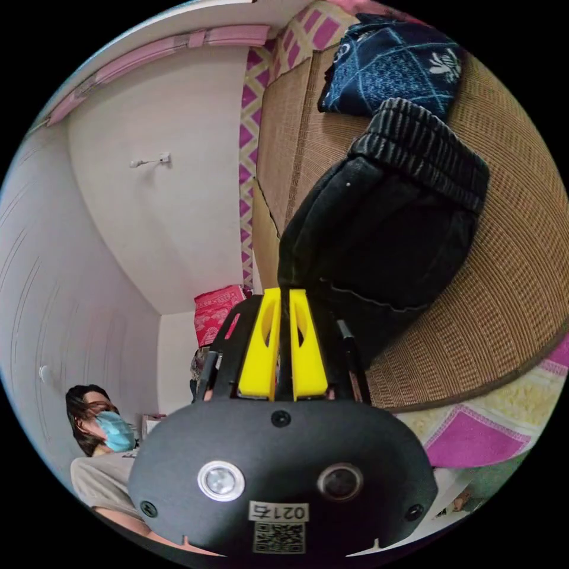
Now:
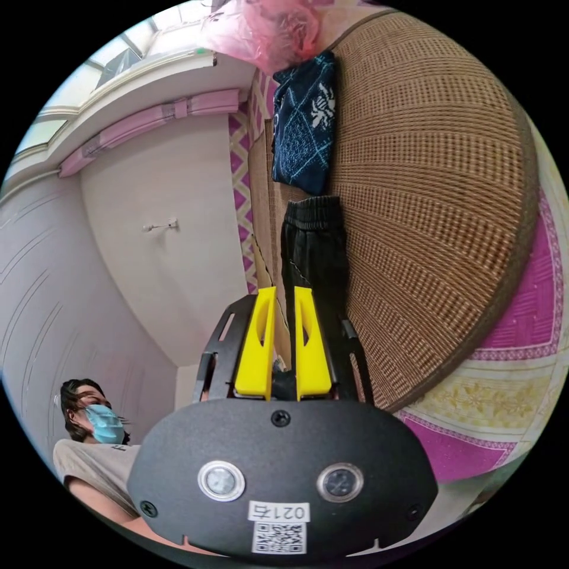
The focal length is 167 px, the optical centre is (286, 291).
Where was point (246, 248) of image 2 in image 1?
[245, 191]
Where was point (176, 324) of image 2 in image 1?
[161, 272]
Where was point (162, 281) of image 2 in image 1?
[147, 225]
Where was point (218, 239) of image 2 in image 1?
[215, 179]
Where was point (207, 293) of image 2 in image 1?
[196, 238]
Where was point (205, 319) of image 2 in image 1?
[191, 267]
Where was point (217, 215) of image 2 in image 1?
[218, 151]
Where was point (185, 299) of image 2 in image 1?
[172, 244]
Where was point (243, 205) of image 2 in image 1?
[248, 144]
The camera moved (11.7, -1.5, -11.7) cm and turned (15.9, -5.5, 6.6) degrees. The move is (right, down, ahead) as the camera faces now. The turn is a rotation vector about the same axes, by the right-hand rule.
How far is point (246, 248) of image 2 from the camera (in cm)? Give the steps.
Match in image 1: (245, 191)
Lens distortion: too large to triangulate
Estimated depth ~ 184.2 cm
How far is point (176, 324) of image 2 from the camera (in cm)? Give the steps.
Match in image 1: (161, 272)
Lens distortion: too large to triangulate
Estimated depth ~ 228.1 cm
